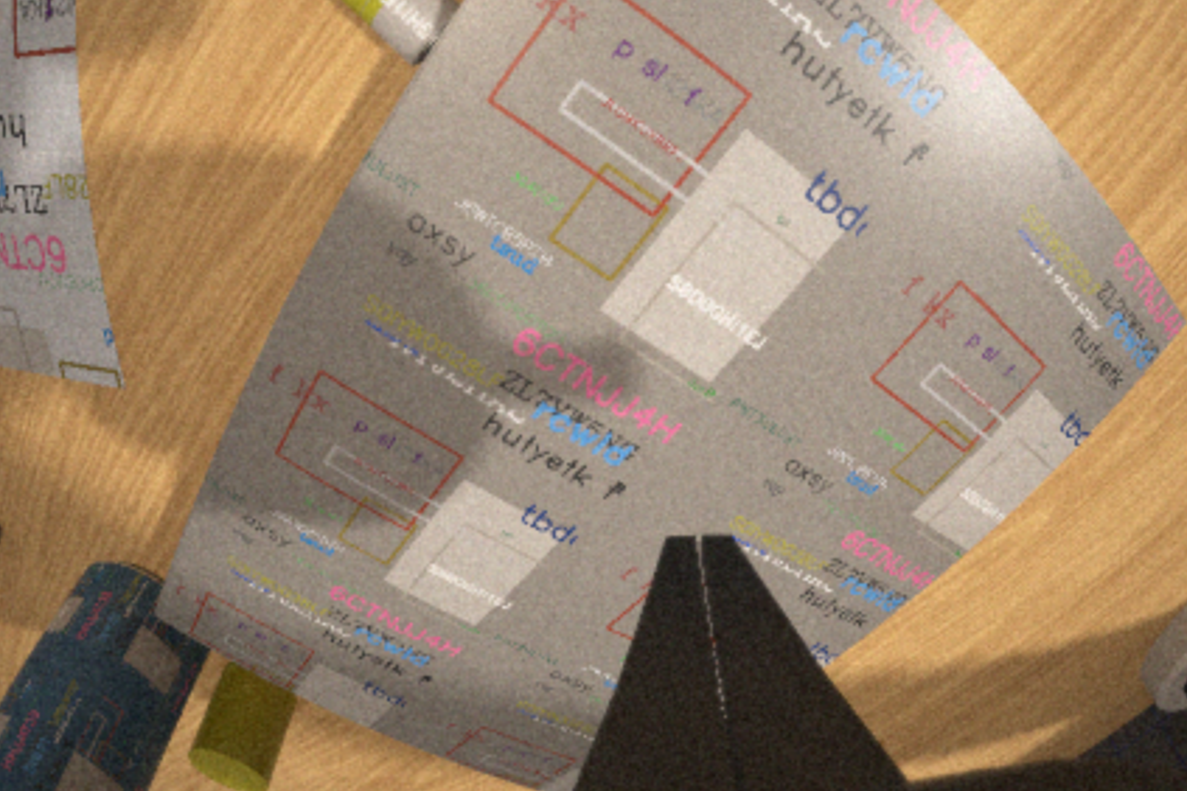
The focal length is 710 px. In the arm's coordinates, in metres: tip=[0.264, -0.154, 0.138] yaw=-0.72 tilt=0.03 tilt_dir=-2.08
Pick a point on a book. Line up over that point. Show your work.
Book: at (655, 312)
Where the gripper would land: (672, 388)
Offset right in the picture ≈ -0.004 m
Offset up in the picture ≈ 0.017 m
Picture right, in the arm's axes = (cos(yaw), sin(yaw)) = (cos(-0.72), sin(-0.72)) = (0.752, -0.659)
Picture up, in the arm's axes = (-sin(yaw), cos(yaw)) = (0.659, 0.752)
Move = offset right × picture right + offset up × picture up = -0.004 × (0.752, -0.659) + 0.017 × (0.659, 0.752) = (0.008, 0.015) m
Target = tip + move = (0.264, -0.154) + (0.008, 0.015) = (0.272, -0.139) m
Distance to move = √(0.008² + 0.015²) = 0.017 m
Lined up to begin with (within 0.02 m)? 0.017 < 0.02, so yes
